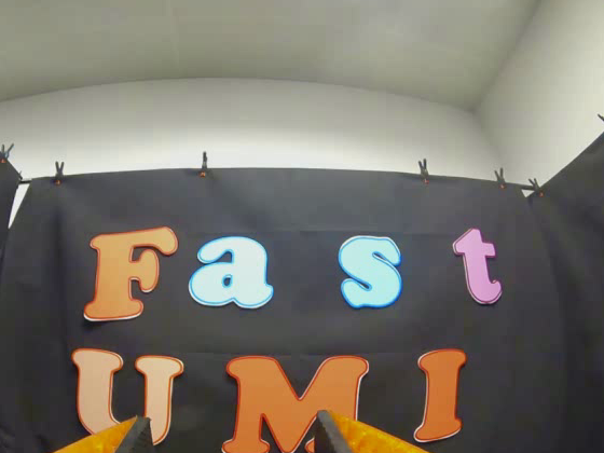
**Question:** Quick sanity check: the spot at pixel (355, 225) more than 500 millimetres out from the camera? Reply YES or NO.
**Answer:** YES.

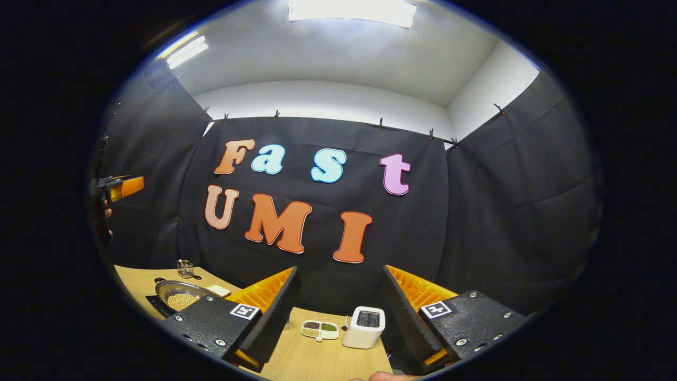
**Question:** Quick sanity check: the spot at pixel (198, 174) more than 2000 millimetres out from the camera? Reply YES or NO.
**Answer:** NO.

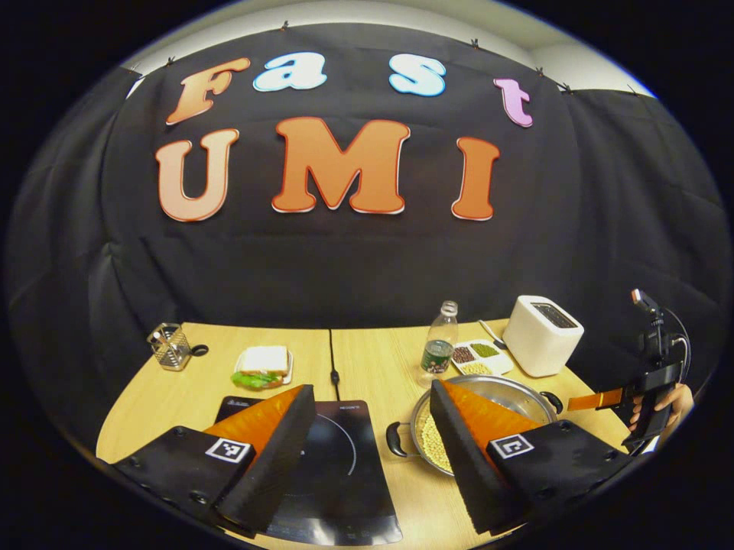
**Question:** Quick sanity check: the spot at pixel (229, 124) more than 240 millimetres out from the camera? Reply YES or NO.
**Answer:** YES.

